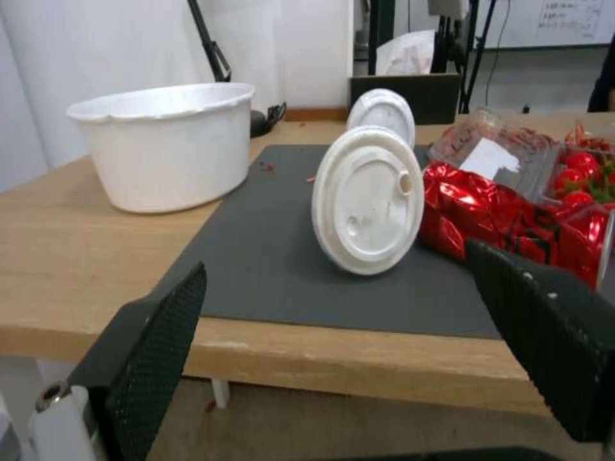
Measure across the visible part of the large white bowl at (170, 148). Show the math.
Real size: about 18.7 cm
Edge pixels: (92, 159), (250, 138)
Size in the image = sqrt((250 - 92)^2 + (159 - 138)^2) = 159 px
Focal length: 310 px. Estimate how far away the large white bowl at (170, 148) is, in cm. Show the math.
Distance from the camera = focal length * real size / size in the image = 310 * 18.7 / 159 = 36.5 cm
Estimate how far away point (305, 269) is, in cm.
27.3
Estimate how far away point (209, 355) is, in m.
0.213
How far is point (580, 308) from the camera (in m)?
0.074
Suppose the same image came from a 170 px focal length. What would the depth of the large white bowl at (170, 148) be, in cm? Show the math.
Distance from the camera = focal length * real size / size in the image = 170 * 18.7 / 159 = 20.0 cm
